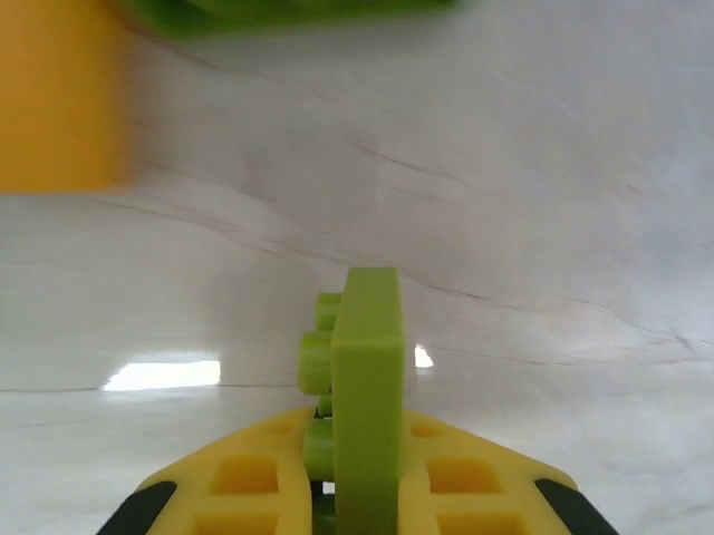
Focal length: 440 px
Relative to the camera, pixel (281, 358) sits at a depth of 105 mm.
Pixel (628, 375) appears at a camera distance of 115 mm.
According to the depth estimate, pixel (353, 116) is 96 mm from the camera.
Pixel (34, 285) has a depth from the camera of 97 mm.
